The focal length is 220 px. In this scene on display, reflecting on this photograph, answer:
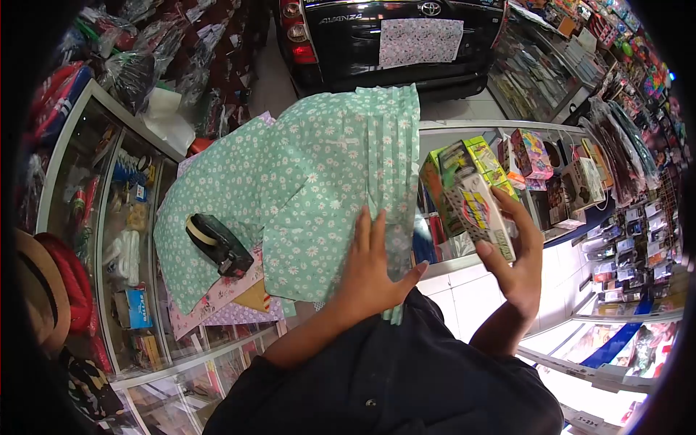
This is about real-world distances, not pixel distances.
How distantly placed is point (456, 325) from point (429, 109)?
5.278 feet

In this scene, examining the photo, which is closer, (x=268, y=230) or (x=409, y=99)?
(x=409, y=99)

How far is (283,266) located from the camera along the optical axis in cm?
40.7

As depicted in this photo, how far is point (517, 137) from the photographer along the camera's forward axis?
39.8cm

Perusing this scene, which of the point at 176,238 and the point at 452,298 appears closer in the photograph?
the point at 176,238

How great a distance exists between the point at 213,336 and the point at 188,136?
0.92 m

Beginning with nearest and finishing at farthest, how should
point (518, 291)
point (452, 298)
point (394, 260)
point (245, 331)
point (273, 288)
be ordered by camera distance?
point (518, 291)
point (394, 260)
point (273, 288)
point (245, 331)
point (452, 298)

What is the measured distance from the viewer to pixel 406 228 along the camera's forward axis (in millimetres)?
353

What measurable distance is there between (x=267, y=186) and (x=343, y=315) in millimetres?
288

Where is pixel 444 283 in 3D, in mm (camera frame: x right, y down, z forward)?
(602, 476, 1381)

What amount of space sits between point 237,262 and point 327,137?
0.30m

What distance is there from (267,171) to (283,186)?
61 millimetres

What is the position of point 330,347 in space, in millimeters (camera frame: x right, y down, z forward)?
(-38, 200, 288)

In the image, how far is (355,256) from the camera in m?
0.34

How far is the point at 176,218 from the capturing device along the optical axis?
0.43 meters

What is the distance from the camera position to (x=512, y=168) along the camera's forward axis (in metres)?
0.41

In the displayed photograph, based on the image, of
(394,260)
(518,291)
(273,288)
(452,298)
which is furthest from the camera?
(452,298)

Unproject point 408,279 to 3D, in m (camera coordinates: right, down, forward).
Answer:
(0.073, 0.093, 0.300)

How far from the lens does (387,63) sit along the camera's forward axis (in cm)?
98.9

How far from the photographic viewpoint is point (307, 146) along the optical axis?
1.397 feet

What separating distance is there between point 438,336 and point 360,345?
136 millimetres

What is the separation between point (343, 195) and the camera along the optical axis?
42.1cm

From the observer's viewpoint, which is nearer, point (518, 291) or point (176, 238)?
point (518, 291)
